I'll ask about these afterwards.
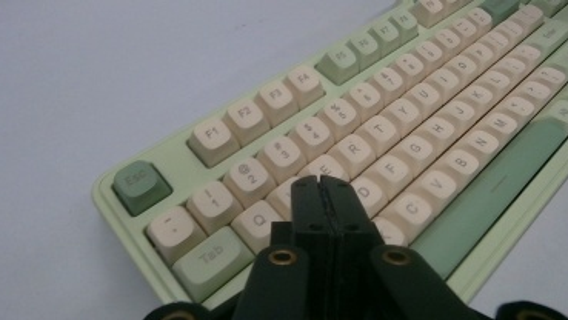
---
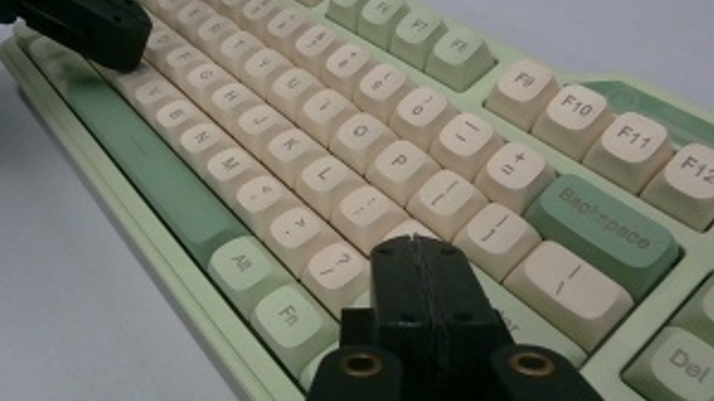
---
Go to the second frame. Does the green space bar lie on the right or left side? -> Left.
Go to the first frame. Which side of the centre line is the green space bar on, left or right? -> Right.
